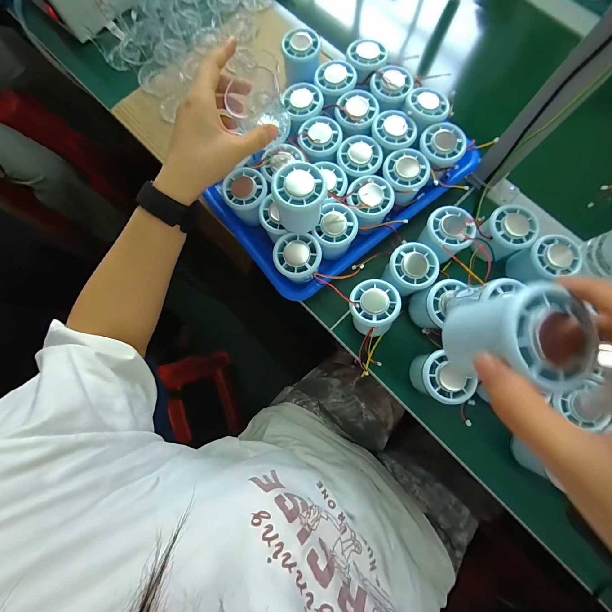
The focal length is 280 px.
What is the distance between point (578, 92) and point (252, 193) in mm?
334

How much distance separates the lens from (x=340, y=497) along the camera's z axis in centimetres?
37.4

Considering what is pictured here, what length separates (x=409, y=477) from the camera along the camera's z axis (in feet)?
1.643

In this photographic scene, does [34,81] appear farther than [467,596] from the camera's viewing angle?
Yes

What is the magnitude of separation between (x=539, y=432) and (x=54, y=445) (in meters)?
0.293

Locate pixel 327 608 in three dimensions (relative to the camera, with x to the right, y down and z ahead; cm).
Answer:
(1.6, 22.8, 21.4)

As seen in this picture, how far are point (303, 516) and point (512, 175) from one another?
2.266 feet

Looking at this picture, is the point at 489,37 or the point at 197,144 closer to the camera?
the point at 197,144

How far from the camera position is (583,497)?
0.374 ft

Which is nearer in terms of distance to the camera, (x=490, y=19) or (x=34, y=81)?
(x=490, y=19)

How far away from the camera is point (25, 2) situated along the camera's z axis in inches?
19.46

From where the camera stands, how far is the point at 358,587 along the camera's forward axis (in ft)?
0.841

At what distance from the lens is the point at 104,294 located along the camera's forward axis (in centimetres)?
30.5

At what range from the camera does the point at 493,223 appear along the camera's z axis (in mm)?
345

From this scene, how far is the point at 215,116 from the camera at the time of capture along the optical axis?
10.64 inches

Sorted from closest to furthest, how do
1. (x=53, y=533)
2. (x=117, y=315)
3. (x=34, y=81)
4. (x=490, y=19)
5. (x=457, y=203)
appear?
(x=53, y=533) → (x=117, y=315) → (x=457, y=203) → (x=490, y=19) → (x=34, y=81)

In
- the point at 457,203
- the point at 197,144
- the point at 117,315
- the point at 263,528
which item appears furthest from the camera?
the point at 457,203

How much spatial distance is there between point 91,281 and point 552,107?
1.640ft

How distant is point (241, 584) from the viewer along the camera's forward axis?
0.620 feet

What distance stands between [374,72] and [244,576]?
550 mm

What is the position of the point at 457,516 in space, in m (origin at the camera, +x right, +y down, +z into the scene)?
(0.246, 0.342, 0.460)

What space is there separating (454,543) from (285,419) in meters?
0.330

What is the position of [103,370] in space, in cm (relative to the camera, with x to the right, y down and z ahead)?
(-18.8, 5.9, 26.3)
